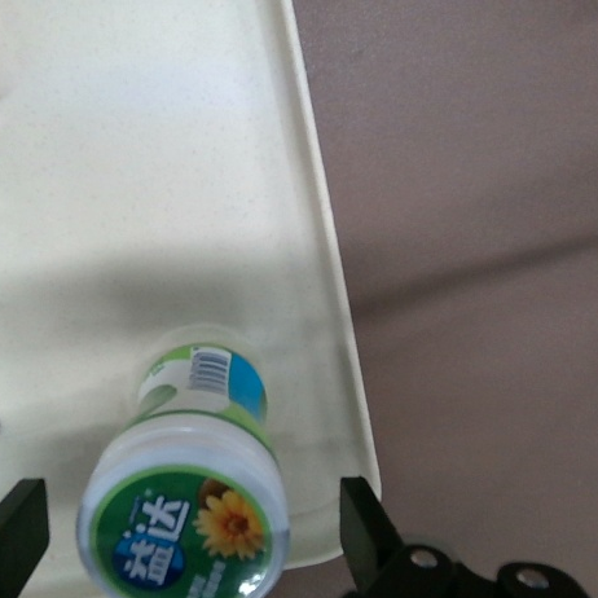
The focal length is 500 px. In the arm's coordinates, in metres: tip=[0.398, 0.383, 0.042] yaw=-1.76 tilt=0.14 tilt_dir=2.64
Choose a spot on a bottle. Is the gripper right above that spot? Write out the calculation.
Bottle: at (185, 505)
Going straight down, the gripper lands at: (198, 482)
Offset right in the picture: about 0.001 m
Offset up in the picture: about 0.015 m, ignoring height (the point only appears below the landing spot because of the viewpoint)
Picture right, in the arm's axes = (cos(yaw), sin(yaw)) = (cos(-1.76), sin(-1.76)) = (-0.188, -0.982)
Picture up, in the arm's axes = (-sin(yaw), cos(yaw)) = (0.982, -0.188)
Move = offset right * picture right + offset up * picture up = 0.001 * (-0.188, -0.982) + 0.015 * (0.982, -0.188) = (0.015, -0.004) m
New position = tip + move = (0.398, 0.383) + (0.015, -0.004) = (0.413, 0.379) m
Distance to move = sqrt(0.015^2 + (-0.004)^2) = 0.016 m
Lined up (within 0.02 m)? 0.016 < 0.02, so yes
